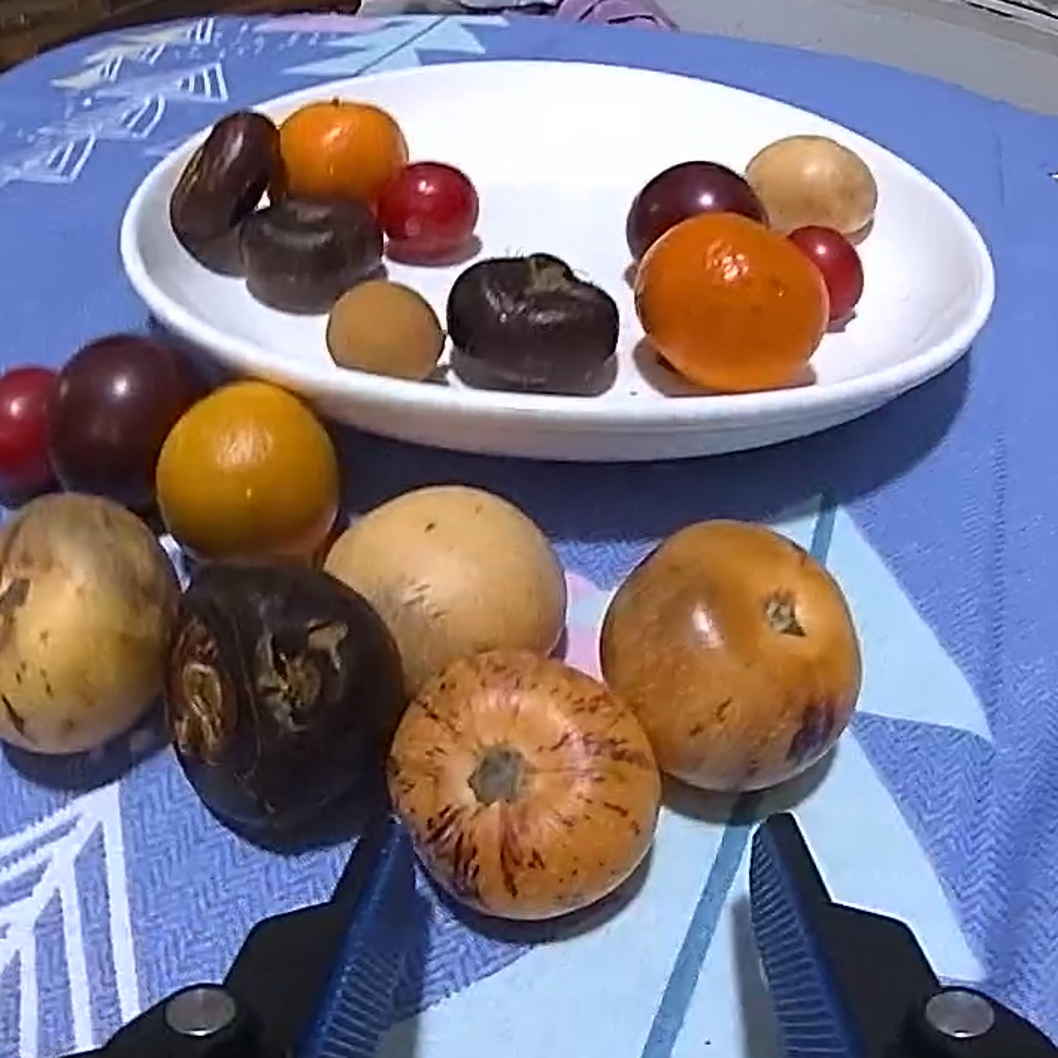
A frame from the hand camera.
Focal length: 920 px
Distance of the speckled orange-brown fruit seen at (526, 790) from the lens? 0.125 meters
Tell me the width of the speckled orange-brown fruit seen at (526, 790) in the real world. 0.039 meters
